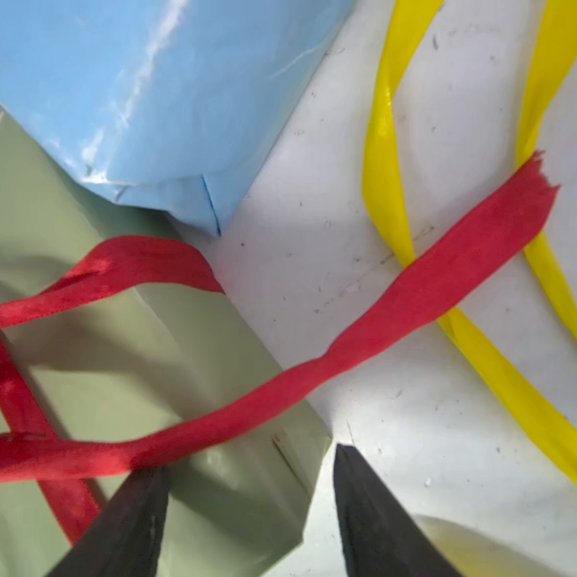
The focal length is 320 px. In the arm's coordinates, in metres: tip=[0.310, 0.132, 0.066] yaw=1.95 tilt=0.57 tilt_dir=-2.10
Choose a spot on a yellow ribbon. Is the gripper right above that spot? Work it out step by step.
Yellow ribbon: pixel (557, 437)
Going straight down, the gripper lands at: (250, 466)
Gap right in the picture ≈ 0.092 m
Gap up in the picture ≈ 0.002 m
Picture right, in the arm's axes = (cos(yaw), sin(yaw)) = (cos(1.95), sin(1.95)) = (-0.370, 0.929)
Picture up, in the arm's axes = (-sin(yaw), cos(yaw)) = (-0.929, -0.370)
Move = gap right × picture right + gap up × picture up = 0.092 × (-0.370, 0.929) + 0.002 × (-0.929, -0.370) = (-0.036, 0.085) m
New position = tip + move = (0.310, 0.132) + (-0.036, 0.085) = (0.274, 0.217) m
Distance to move = √((-0.036)² + 0.085²) = 0.092 m
Lined up (within 0.02 m)? 0.092 ≥ 0.02, so no
